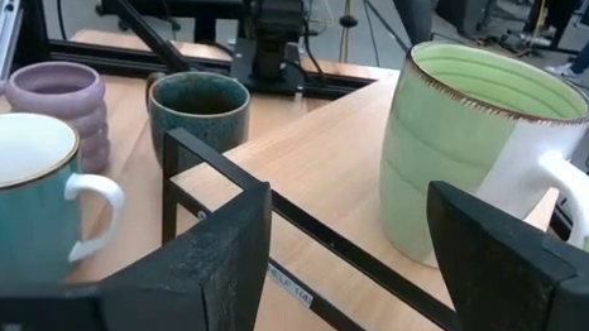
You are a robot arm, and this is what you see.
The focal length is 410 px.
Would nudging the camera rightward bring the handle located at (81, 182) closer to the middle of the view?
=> no
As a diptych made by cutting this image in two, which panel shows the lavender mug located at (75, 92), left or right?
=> left
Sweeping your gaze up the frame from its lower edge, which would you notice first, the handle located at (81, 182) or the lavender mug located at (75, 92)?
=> the handle
